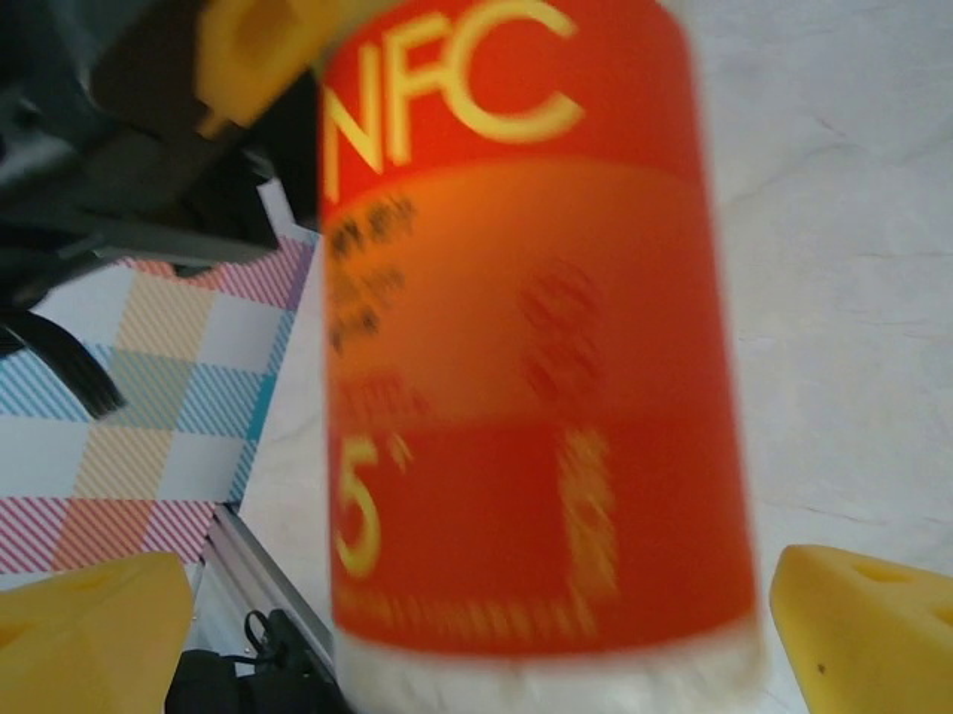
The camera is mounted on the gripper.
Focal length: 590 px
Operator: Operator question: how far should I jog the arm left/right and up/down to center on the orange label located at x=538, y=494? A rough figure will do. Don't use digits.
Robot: Right: one centimetre, up: three centimetres.
